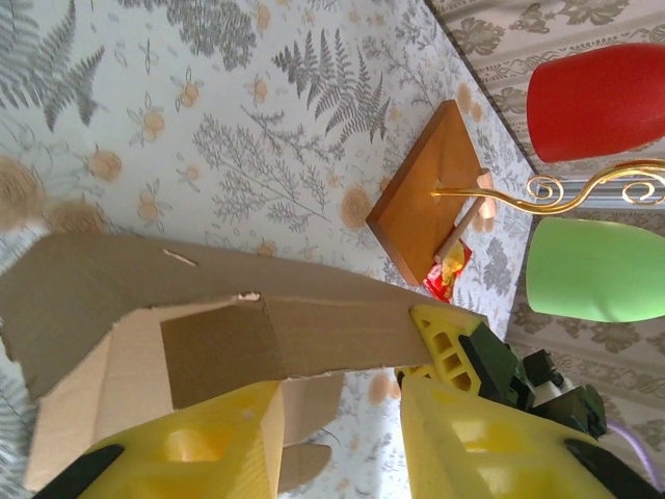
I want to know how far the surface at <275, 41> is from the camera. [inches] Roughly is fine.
13 in, roughly.
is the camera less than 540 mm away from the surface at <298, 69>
Yes.
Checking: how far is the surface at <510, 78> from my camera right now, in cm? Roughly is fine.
Close to 58 cm.
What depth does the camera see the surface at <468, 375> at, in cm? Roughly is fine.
Somewhere near 21 cm.
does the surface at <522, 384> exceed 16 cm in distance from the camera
Yes.
